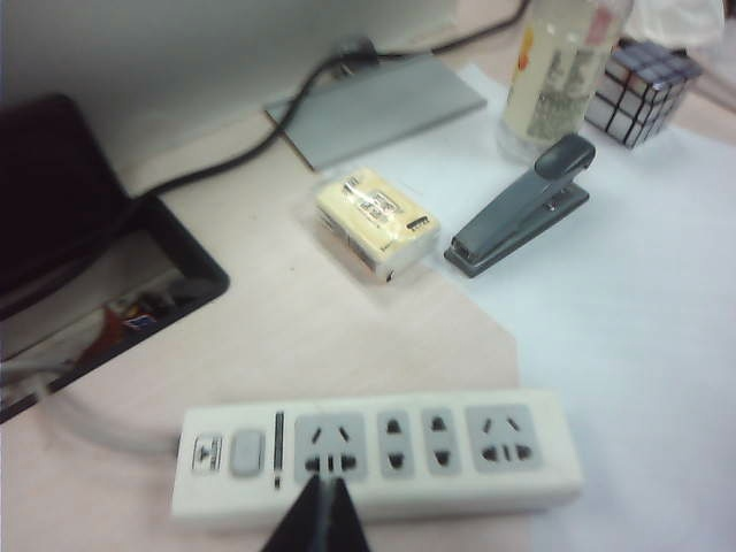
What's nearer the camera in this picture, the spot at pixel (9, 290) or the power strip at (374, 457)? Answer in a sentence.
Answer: It's the power strip at (374, 457).
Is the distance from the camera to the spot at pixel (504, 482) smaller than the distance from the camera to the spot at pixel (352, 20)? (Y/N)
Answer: Y
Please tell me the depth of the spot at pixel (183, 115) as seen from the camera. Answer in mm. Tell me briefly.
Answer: 417 mm, roughly.
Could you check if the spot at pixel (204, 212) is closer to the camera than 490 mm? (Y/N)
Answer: Y
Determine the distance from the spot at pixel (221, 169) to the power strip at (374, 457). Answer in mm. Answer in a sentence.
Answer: I'd say 259 mm.
